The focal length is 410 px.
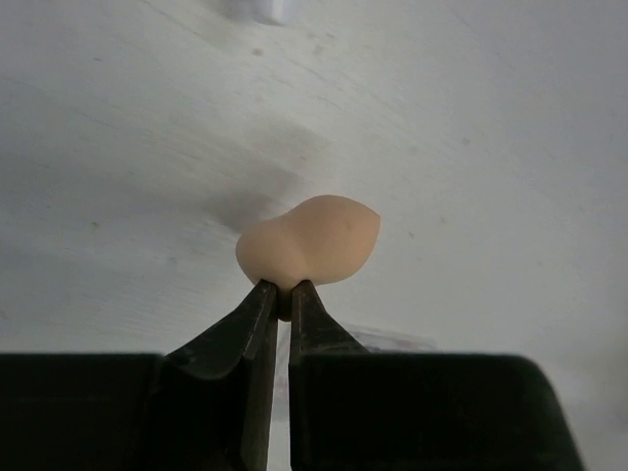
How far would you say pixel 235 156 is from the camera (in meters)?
0.168

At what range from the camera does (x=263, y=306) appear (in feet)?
0.359

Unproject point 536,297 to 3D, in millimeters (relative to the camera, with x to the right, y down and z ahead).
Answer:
(163, 46, 298)

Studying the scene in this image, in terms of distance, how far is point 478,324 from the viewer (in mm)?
285

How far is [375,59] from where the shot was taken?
17.3 centimetres

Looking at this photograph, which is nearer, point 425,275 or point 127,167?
point 127,167

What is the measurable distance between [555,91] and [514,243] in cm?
9.2

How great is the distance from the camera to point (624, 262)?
1.058ft

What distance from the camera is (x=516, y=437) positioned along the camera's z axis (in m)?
0.030

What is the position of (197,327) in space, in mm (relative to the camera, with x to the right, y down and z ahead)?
(-58, 45, 197)

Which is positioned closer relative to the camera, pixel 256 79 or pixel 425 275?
pixel 256 79

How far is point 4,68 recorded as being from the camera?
0.414 feet

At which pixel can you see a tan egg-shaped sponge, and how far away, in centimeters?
[309,242], 14.3 centimeters

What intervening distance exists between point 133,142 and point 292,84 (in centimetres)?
6.6

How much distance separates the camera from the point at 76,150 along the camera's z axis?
144mm

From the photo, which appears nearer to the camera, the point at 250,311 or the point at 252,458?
the point at 252,458

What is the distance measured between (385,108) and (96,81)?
0.118 meters

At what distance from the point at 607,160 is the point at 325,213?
0.715 ft
